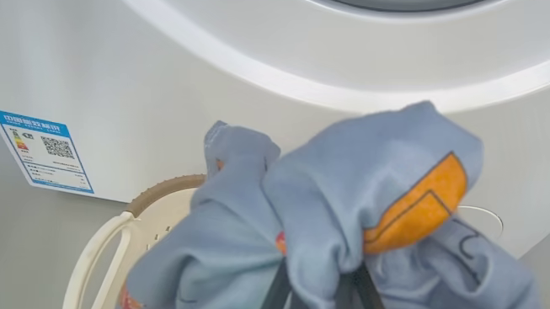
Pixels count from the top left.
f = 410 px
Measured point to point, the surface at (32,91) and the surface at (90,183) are twelve centimetres apart.
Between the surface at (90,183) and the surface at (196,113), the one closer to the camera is the surface at (196,113).
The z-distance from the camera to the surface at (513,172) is thirty-six centimetres.
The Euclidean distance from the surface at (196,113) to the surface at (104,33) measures nine centimetres.
